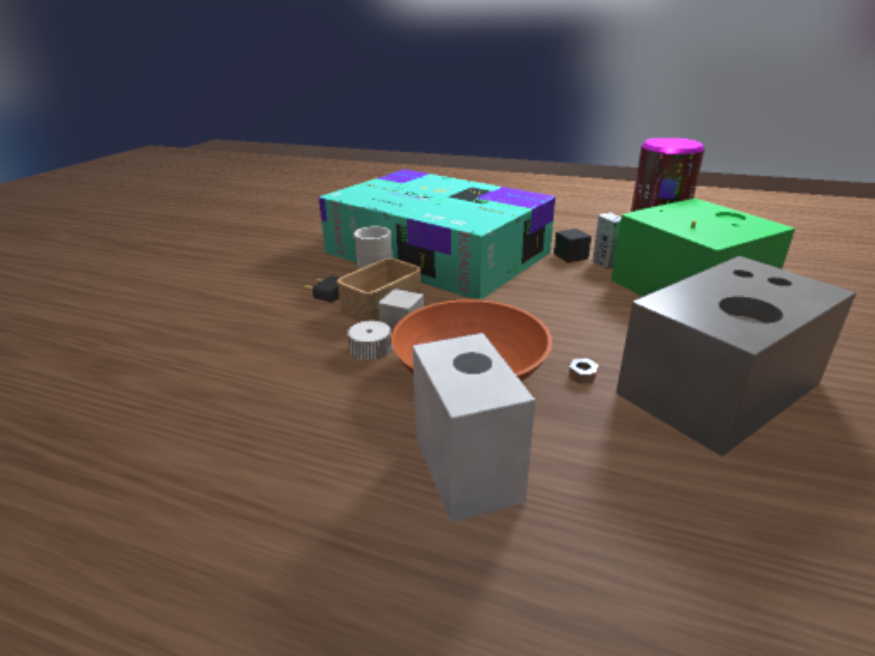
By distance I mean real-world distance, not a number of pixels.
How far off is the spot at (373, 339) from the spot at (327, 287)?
12 centimeters
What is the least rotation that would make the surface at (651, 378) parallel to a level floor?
90 deg
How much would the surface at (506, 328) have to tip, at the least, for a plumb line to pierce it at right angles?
51 deg
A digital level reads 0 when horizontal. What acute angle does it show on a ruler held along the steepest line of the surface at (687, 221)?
3 deg
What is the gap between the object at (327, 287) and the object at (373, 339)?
8 centimeters
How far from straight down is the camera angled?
60 deg
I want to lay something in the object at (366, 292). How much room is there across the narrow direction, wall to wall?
4 centimeters
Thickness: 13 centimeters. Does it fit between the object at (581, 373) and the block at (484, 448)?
no
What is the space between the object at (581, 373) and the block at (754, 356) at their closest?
2 centimeters
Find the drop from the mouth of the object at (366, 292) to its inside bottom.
3 centimeters
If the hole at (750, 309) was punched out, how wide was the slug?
4 centimeters
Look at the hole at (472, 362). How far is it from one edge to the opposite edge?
2 centimeters
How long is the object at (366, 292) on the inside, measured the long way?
7 centimeters
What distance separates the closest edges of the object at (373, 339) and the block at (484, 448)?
11 centimeters
